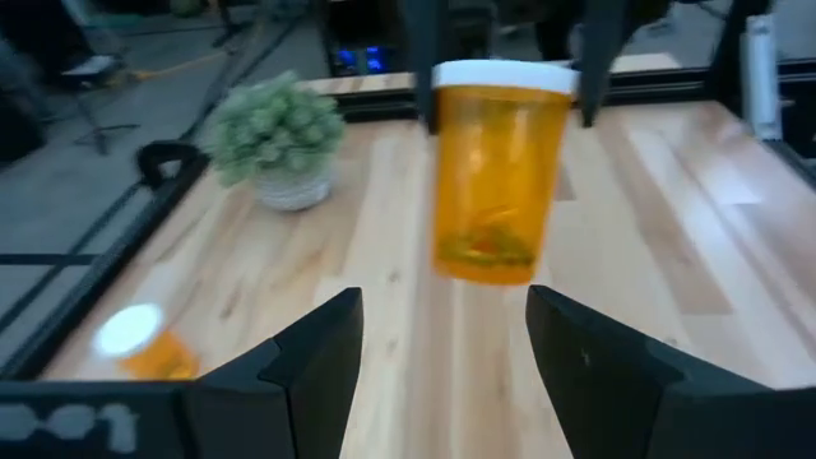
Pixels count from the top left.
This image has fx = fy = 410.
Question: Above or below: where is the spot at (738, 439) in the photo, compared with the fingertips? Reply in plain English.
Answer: The spot at (738, 439) appears below the fingertips in the photo.

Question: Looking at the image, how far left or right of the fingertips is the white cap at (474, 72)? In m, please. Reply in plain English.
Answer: 0.009 metres to the right, approximately.

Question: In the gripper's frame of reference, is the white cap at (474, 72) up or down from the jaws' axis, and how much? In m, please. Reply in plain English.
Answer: Around 0.059 metres up, I think.

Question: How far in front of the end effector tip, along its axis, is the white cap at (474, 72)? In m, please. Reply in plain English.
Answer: I'd say 0.033 metres.

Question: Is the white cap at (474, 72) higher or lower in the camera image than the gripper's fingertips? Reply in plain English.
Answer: The white cap at (474, 72) is higher in the camera image.

